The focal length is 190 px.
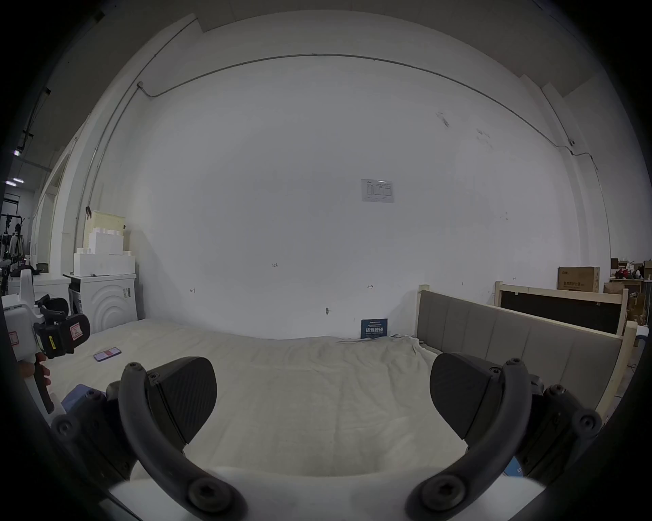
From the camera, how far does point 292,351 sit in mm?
937

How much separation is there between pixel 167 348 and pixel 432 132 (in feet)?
7.928

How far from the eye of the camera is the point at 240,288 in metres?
1.194

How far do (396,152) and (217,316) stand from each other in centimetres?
176.5

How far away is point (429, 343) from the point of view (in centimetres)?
89.4

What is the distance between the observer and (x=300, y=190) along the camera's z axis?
1.218 metres

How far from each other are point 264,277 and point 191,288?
0.594 metres

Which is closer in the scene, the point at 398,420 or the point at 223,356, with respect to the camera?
the point at 398,420

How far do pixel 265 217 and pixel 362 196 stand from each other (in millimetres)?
656

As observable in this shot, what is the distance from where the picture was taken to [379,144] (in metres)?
1.239

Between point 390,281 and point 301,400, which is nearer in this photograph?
point 301,400

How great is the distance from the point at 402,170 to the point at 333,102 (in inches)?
32.10

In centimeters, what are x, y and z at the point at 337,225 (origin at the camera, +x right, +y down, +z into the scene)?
(6.6, -23.1, 121.9)

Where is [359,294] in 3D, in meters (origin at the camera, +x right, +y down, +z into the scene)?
(0.212, 0.215, 1.212)

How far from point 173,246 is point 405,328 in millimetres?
1829

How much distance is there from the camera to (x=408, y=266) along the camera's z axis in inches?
48.16

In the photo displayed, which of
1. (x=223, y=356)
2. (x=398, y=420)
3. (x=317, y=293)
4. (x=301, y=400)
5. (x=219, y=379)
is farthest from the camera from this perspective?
(x=317, y=293)

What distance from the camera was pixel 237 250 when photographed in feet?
3.936

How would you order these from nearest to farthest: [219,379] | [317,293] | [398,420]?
[398,420] → [219,379] → [317,293]

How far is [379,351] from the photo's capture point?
3.016 feet

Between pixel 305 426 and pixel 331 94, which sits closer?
pixel 305 426

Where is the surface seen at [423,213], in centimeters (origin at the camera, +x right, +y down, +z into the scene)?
(68.9, -34.0, 123.5)

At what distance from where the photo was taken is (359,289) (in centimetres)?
121.3
